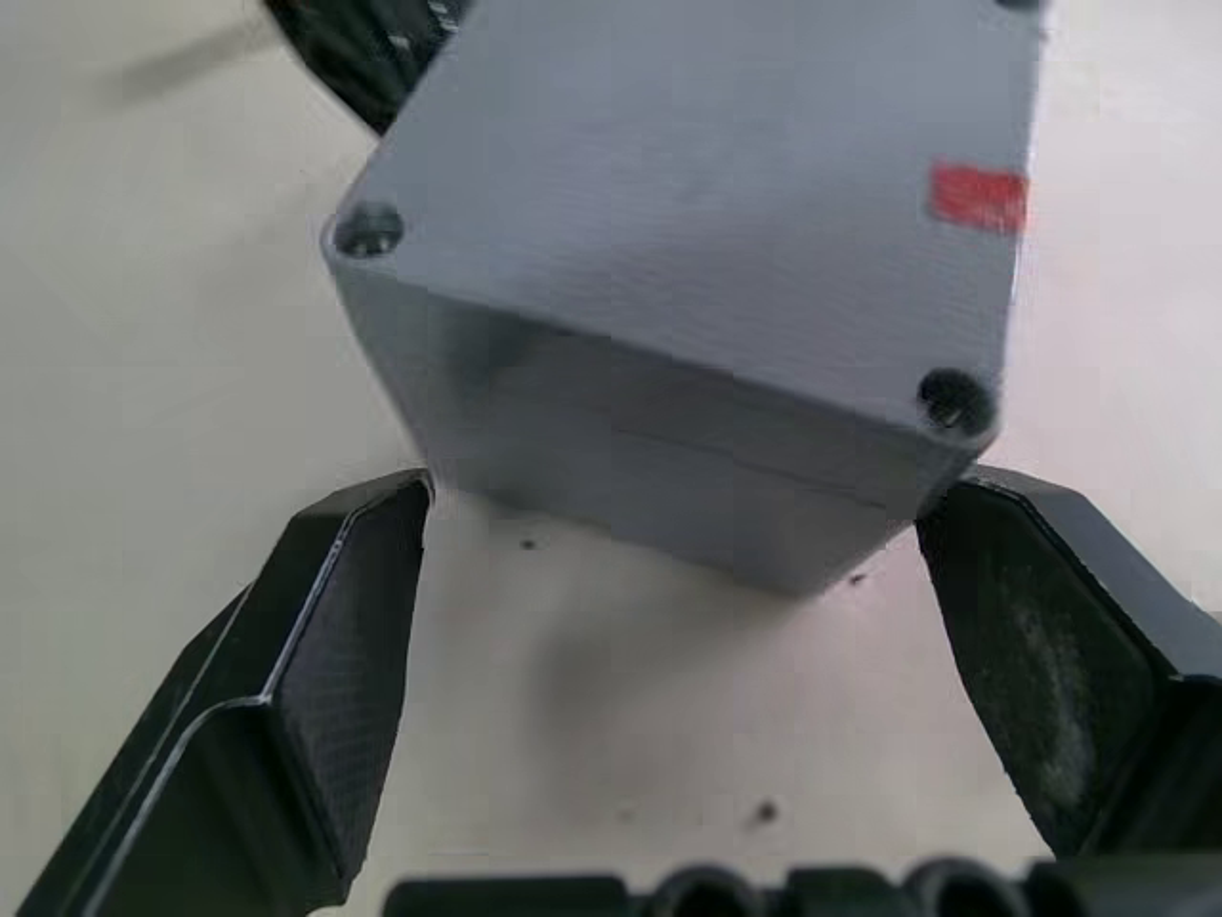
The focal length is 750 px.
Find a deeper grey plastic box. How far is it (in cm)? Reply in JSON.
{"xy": [669, 297], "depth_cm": 7.3}
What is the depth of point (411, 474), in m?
0.104
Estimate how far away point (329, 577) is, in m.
0.069
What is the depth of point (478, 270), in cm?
7.4
